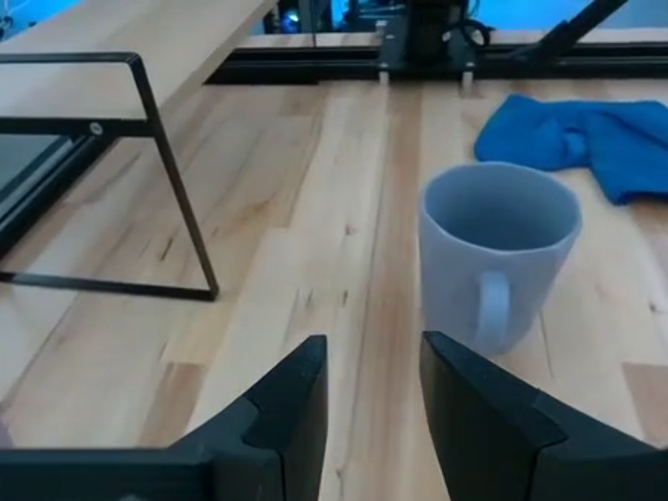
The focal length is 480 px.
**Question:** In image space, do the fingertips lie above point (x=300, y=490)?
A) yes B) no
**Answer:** A

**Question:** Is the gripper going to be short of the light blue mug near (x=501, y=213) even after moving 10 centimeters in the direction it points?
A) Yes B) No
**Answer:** A

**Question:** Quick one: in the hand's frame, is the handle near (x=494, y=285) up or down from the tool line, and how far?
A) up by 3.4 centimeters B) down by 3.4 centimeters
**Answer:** B

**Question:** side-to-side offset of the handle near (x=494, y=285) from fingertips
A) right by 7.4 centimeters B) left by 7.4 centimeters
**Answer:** A

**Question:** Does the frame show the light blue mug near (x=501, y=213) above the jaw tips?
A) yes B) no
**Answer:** A

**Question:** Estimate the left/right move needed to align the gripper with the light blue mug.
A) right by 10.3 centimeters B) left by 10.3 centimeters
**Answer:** A

